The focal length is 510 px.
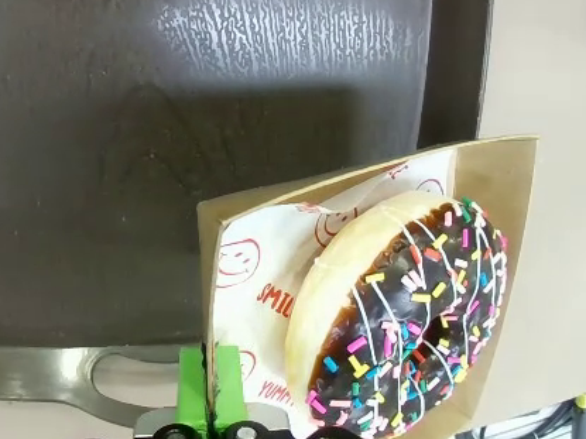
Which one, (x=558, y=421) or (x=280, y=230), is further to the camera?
(x=558, y=421)

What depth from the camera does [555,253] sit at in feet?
1.08

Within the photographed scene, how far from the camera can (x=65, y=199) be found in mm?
223

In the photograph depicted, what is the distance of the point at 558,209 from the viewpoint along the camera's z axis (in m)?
0.32

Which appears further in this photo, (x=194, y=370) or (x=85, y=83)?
(x=85, y=83)

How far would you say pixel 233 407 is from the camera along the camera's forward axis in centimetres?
11.2

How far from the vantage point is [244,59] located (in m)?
0.22

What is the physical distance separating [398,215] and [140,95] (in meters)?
0.13

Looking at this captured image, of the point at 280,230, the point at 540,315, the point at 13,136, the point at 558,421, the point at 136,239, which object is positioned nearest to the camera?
the point at 280,230

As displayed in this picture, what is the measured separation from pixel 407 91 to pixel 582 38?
5.32 inches

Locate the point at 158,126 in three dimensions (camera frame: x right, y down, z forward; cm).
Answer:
(-6.0, -4.2, 22.3)

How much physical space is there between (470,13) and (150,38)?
14.9cm

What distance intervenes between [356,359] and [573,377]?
0.36 metres

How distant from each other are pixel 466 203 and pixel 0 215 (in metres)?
0.20

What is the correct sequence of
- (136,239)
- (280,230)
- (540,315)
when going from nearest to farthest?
(280,230), (136,239), (540,315)

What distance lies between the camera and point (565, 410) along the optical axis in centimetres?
68.2

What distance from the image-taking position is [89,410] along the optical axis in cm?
24.3

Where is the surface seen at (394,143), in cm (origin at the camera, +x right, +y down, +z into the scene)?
(5.3, -3.9, 25.8)

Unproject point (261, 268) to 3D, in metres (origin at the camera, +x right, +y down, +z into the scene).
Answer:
(-0.009, 0.015, 0.150)

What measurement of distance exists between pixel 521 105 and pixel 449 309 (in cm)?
16.5

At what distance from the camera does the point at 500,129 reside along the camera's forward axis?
0.910 feet

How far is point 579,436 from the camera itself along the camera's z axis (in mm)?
677
